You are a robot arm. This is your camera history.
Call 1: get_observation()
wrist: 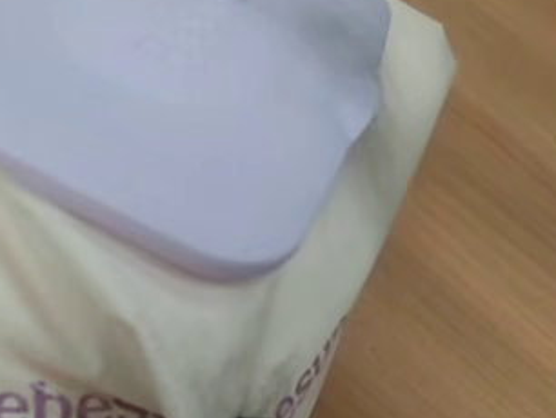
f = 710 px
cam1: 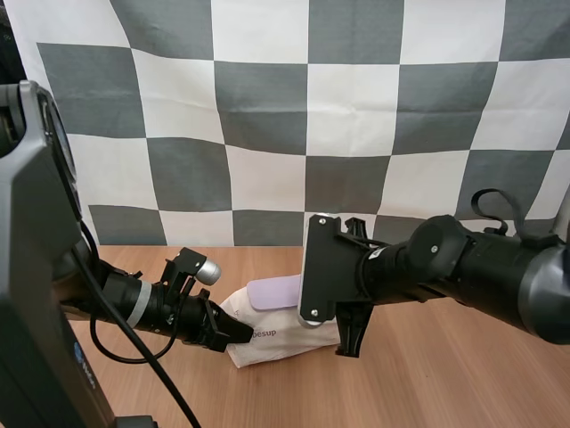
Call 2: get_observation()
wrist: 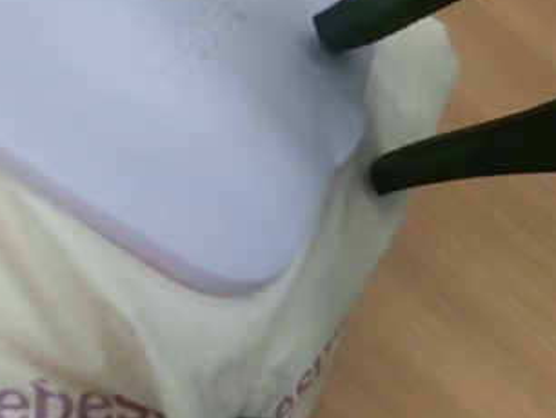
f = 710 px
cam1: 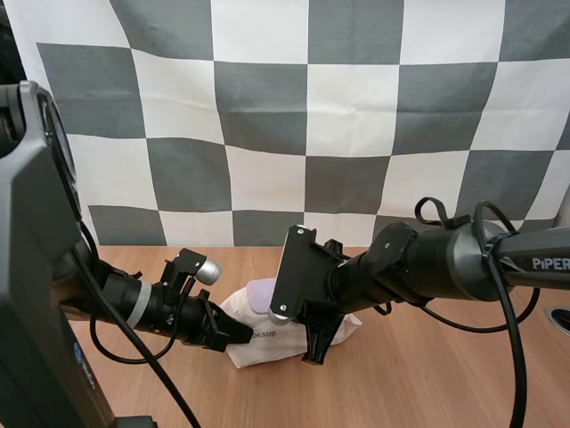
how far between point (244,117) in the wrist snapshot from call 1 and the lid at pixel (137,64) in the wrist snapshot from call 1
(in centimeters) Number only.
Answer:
2.1
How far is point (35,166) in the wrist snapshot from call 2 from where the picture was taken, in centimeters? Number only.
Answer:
10.5
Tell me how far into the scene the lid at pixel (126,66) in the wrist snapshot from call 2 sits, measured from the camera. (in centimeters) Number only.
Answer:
12.1
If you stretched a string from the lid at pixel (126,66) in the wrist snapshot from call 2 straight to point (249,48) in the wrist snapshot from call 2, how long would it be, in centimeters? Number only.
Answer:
2.6
